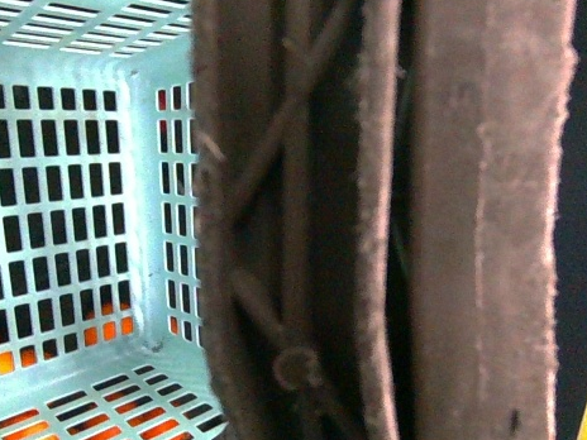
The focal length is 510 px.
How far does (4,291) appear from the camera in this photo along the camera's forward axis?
298 mm

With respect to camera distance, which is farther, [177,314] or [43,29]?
[177,314]

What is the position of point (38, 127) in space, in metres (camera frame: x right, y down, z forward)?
(-0.153, -0.056, 0.301)

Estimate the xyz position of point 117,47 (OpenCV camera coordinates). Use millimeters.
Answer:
(-104, -101, 300)

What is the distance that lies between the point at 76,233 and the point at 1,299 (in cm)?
6.0

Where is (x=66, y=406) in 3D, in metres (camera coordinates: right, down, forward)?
(-0.144, 0.118, 0.308)

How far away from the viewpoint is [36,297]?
313 millimetres

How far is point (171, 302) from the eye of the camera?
1.209 ft

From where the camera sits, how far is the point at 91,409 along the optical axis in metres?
0.307

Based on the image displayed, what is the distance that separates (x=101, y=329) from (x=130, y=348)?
0.092 feet

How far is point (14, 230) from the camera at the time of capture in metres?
0.299

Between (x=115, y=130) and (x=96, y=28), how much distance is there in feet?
0.280

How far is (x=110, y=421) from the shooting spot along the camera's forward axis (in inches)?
11.69

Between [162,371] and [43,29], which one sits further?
[162,371]

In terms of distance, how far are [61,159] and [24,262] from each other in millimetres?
67

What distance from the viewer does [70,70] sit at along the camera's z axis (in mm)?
306

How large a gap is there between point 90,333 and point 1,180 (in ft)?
0.388

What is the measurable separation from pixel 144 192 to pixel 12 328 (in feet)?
0.396

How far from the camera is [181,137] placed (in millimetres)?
334

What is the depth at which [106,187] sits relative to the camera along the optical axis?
0.337m
